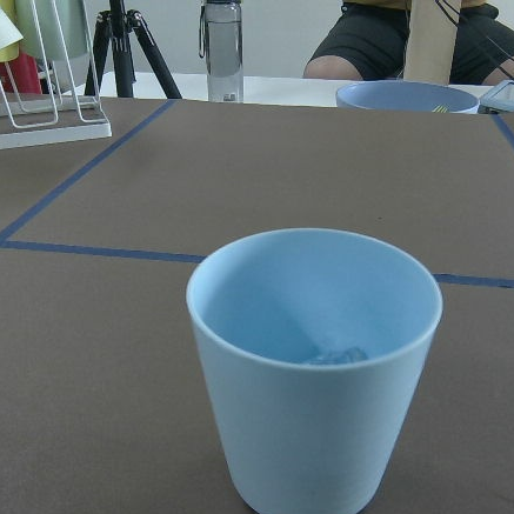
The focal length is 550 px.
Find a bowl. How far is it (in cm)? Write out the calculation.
Pixel: (373, 94)
Edge pixels: (336, 92), (477, 98)
Size in pixels = sqrt((477 - 336)**2 + (98 - 92)**2) = 141 px
Actual size ~ 19.7 cm
Distance from the camera = focal length * actual size / size in pixels = 550 * 19.7 / 141 = 76.8 cm
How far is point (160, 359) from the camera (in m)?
0.272
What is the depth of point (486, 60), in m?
1.353
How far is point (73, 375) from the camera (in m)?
0.260
